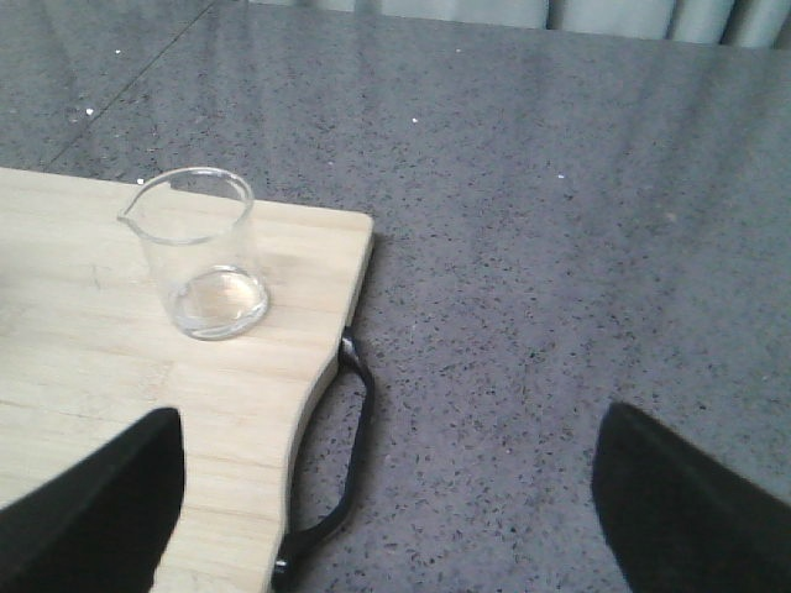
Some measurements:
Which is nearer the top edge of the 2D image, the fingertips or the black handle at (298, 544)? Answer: the fingertips
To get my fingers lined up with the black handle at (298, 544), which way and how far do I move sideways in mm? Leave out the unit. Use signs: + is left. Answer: 35
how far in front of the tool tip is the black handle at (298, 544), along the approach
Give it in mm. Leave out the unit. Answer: 67
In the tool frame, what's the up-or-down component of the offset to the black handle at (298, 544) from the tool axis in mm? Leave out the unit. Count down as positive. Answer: 87
